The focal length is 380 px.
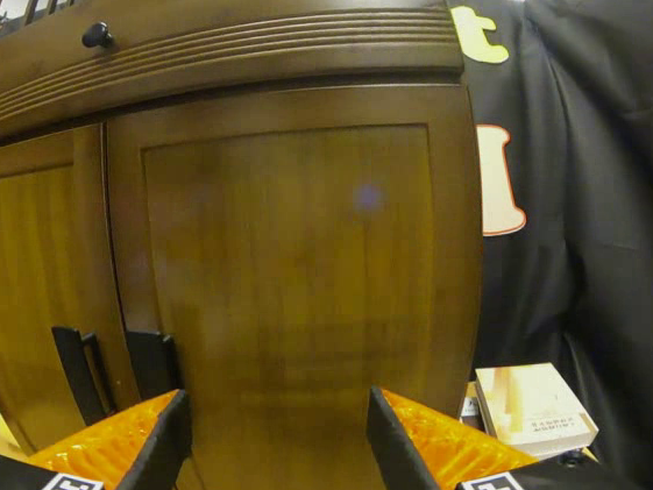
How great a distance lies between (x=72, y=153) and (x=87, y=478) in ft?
0.94

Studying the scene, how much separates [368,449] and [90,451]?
0.857ft

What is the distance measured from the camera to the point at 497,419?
1.639 ft

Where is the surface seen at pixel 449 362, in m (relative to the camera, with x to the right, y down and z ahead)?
(0.095, 0.100, 0.259)

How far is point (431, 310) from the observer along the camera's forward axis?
25.3 cm

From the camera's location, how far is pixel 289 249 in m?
0.25

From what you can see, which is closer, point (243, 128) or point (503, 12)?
point (243, 128)

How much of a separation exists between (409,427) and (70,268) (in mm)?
299

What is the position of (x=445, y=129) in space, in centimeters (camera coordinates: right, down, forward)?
(8.1, -8.6, 23.0)

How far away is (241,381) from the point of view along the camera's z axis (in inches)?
10.78

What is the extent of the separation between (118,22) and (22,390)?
0.47 meters

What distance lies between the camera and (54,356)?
0.941 ft

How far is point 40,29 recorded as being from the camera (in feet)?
0.76

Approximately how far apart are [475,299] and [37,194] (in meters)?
0.38

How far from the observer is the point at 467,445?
0.328 ft

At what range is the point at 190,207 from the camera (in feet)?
0.83

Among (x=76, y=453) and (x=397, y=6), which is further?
(x=397, y=6)

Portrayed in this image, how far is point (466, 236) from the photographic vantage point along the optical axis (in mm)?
242

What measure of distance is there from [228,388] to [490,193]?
79.8cm

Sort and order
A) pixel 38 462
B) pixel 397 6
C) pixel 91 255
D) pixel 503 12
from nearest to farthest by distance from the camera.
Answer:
pixel 38 462
pixel 397 6
pixel 91 255
pixel 503 12

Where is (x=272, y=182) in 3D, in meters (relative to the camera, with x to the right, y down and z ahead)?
(-0.036, -0.048, 0.246)

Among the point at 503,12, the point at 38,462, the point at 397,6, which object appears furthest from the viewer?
the point at 503,12

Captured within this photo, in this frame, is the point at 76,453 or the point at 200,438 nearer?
the point at 76,453
